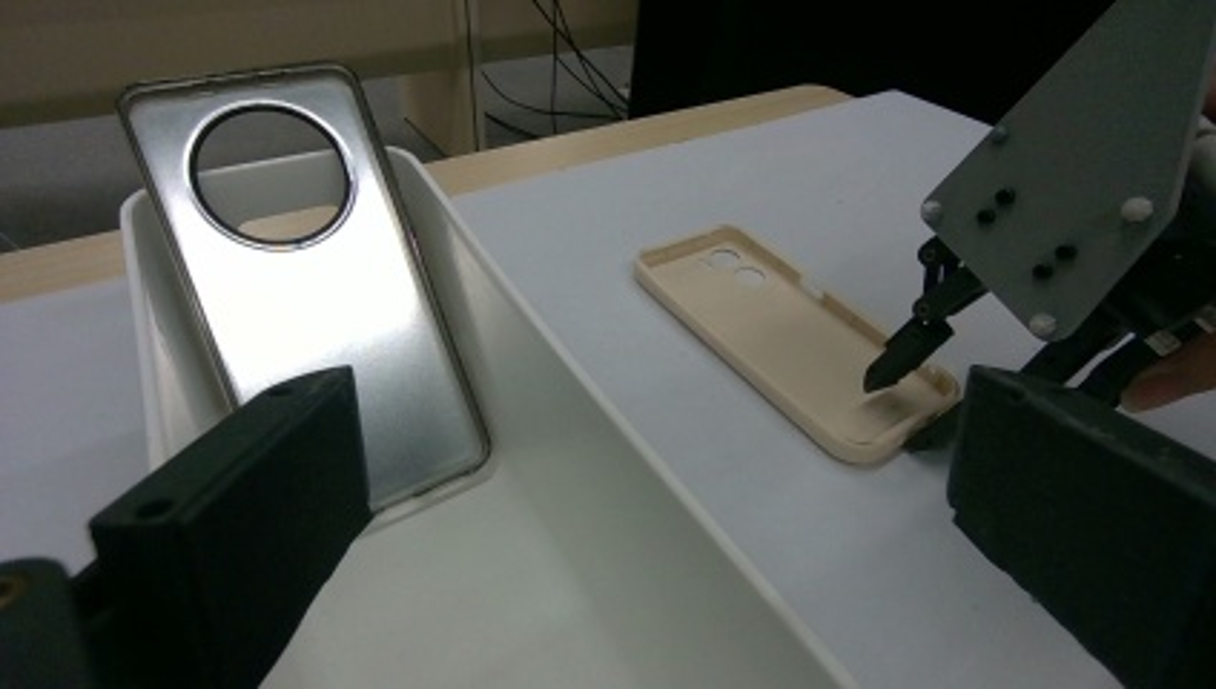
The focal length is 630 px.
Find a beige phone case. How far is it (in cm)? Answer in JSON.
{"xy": [792, 337], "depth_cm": 32.7}
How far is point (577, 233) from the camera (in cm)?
39.0
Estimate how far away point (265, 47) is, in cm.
138.5
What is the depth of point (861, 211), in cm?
43.5
